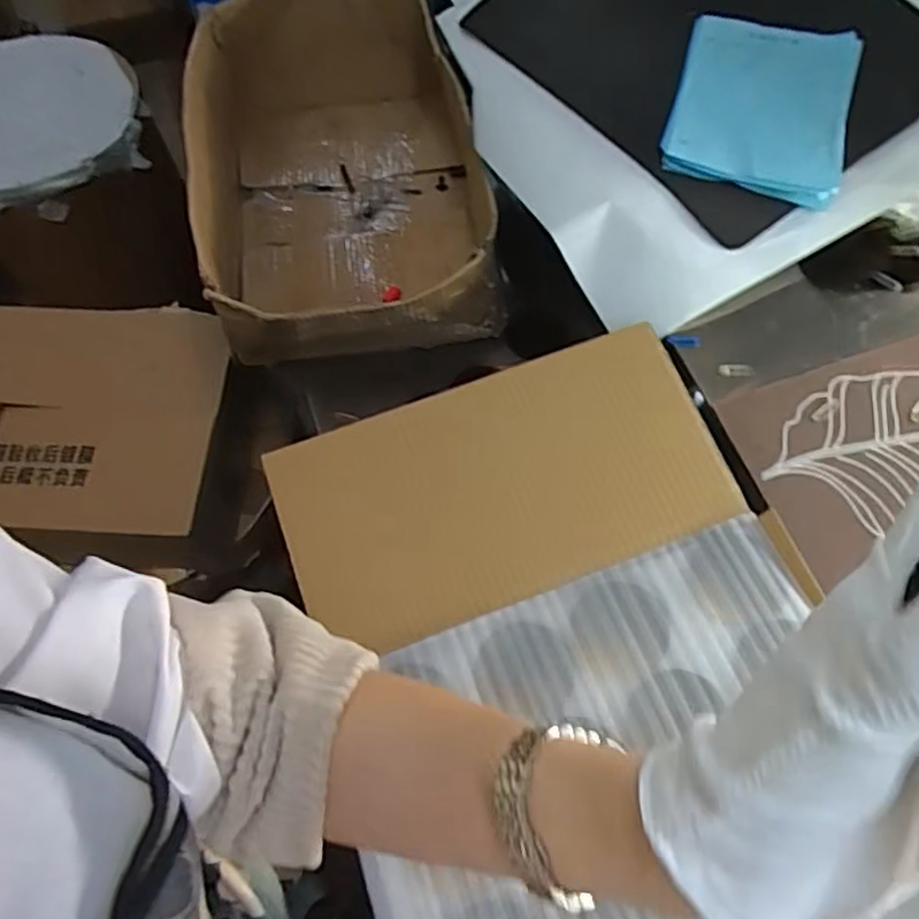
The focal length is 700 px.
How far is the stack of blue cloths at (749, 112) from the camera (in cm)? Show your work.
Opposite edges: (664, 127), (845, 157)
True size ~ 16.3 cm
Apparent size = sqrt((845 - 664)**2 + (157 - 127)**2) = 183 px
Depth = focal length * true size / apparent size = 700 * 16.3 / 183 = 62.3 cm
